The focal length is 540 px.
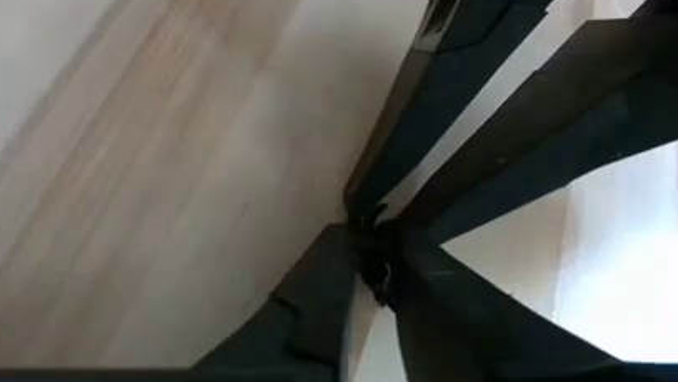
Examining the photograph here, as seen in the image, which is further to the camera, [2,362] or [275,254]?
[275,254]

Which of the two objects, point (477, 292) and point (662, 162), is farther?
point (662, 162)

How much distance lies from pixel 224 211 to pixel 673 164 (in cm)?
13.4

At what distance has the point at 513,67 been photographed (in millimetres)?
133

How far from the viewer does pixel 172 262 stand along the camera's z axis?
82mm

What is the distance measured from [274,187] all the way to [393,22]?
0.166ft

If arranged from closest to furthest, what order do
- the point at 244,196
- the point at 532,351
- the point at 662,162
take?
the point at 532,351 < the point at 244,196 < the point at 662,162

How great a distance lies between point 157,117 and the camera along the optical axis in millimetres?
87

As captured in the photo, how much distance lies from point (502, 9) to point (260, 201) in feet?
0.161

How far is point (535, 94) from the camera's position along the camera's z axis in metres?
0.094

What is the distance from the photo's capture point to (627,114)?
86 mm

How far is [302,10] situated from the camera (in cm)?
10.6

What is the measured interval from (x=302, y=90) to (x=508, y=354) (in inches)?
2.33

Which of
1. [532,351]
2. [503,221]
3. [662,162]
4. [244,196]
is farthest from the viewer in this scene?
[662,162]

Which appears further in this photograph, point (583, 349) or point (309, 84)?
point (309, 84)

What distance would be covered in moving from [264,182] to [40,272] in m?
0.036

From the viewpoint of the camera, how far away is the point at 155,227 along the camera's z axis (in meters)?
0.082

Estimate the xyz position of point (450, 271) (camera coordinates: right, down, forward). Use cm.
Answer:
(1.7, 1.2, 8.6)

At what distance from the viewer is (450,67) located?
8.8 cm

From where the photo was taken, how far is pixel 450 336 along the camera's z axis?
7.5 cm

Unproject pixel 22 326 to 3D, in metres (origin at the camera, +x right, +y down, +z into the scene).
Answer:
(-0.042, 0.018, 0.071)

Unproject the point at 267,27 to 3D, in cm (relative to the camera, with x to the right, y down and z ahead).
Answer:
(-1.4, -3.1, 10.1)

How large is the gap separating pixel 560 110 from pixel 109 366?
7.8 cm
